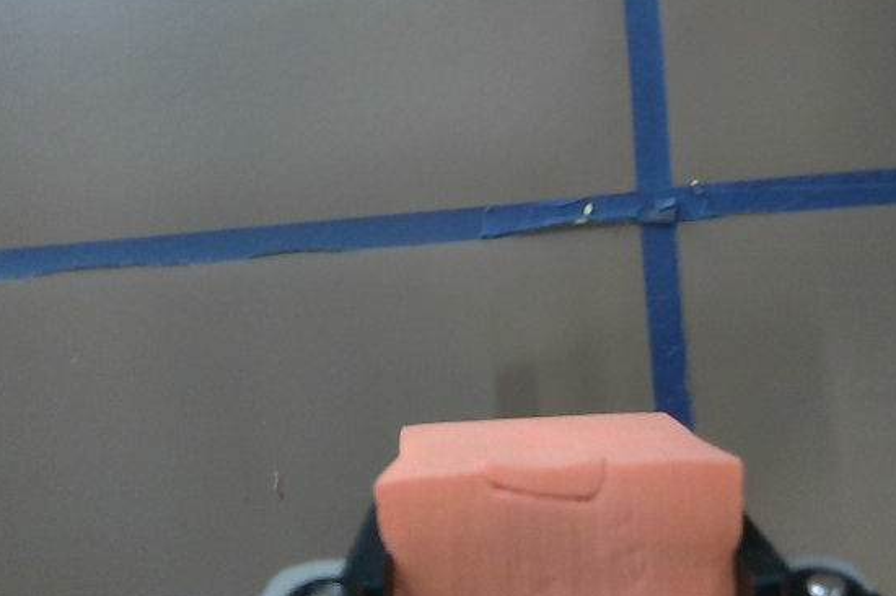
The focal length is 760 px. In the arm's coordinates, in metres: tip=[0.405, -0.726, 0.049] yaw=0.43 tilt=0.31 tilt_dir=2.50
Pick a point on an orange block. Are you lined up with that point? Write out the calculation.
Orange block: pixel (564, 523)
Where the gripper would land: (546, 514)
Error right in the image ≈ 0.007 m
Error up in the image ≈ 0.005 m
Image right, in the arm's axes = (cos(yaw), sin(yaw)) = (cos(0.43), sin(0.43)) = (0.909, 0.417)
Image up, in the arm's axes = (-sin(yaw), cos(yaw)) = (-0.417, 0.909)
Move = error right * image right + error up * image up = 0.007 * (0.909, 0.417) + 0.005 * (-0.417, 0.909) = (0.004, 0.007) m
New position = tip + move = (0.405, -0.726) + (0.004, 0.007) = (0.409, -0.719) m
Length of the move = sqrt(0.004^2 + 0.007^2) = 0.008 m
Lined up (within 0.02 m)? 0.008 < 0.02, so yes
